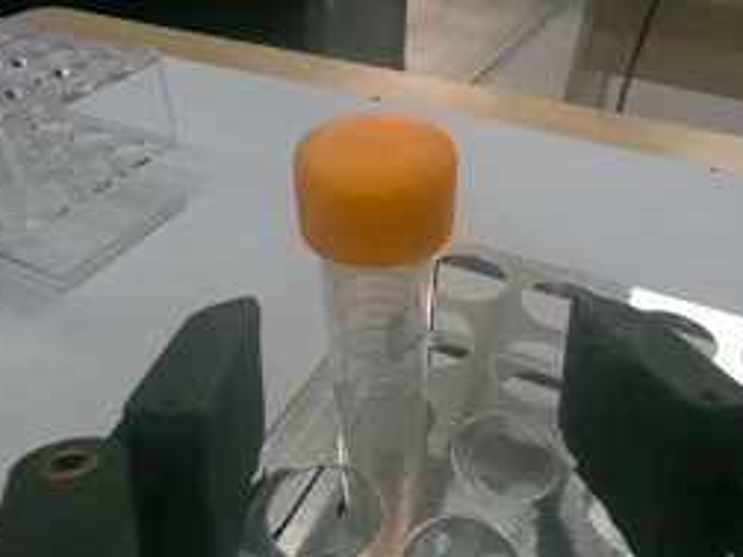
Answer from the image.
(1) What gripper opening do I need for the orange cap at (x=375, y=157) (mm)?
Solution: About 20 millimeters.
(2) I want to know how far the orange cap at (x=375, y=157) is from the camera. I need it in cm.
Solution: That's 7.9 centimeters.
